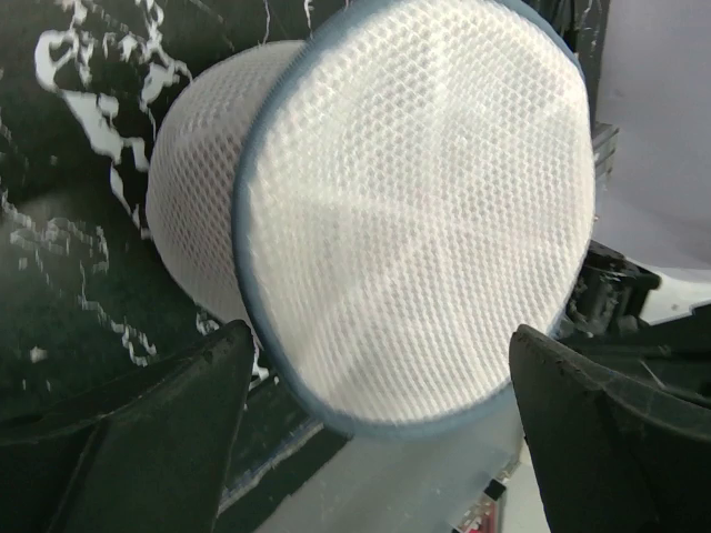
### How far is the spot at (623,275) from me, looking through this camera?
14.9 in

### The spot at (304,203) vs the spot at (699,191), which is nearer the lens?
The spot at (304,203)

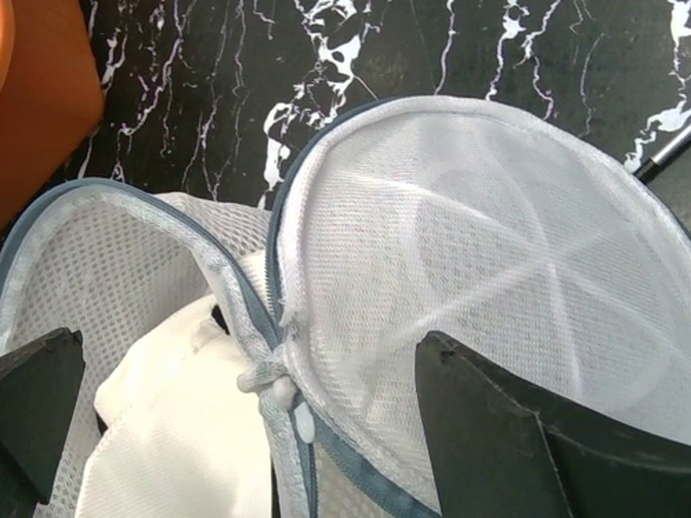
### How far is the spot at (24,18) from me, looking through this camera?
14.4 in

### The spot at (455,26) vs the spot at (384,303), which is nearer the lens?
The spot at (384,303)

